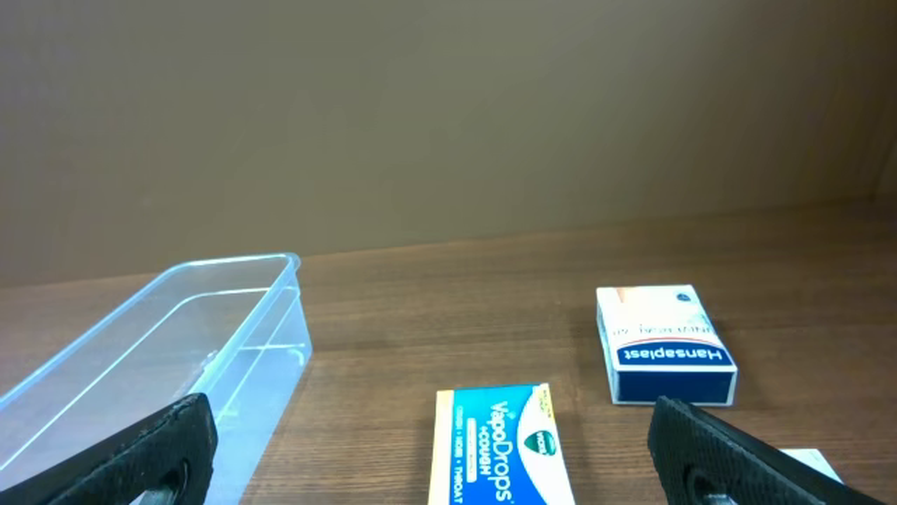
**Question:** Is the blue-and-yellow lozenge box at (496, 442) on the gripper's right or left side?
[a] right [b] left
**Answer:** [a]

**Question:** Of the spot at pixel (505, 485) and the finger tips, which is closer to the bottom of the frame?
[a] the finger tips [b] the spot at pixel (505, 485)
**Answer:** [b]

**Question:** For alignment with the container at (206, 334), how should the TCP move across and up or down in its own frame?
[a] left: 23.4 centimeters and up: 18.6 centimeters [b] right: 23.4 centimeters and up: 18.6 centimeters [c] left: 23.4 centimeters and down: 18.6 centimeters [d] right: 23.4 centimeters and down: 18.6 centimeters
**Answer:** [c]

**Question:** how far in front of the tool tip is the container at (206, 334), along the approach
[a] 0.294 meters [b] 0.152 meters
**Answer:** [a]

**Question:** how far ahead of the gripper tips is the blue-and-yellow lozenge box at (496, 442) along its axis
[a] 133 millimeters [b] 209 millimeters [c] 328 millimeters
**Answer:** [a]

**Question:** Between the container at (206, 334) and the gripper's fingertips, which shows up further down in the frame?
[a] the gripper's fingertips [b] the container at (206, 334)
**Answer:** [a]

